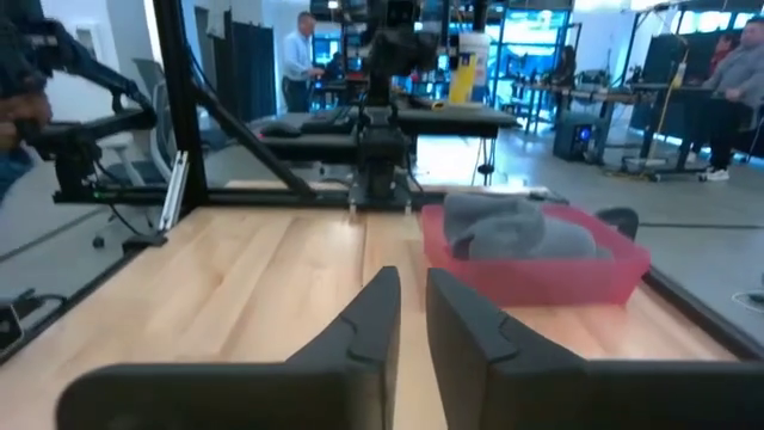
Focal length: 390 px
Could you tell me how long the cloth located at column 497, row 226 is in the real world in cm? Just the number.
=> 18.4
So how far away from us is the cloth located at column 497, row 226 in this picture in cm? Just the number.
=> 44.4
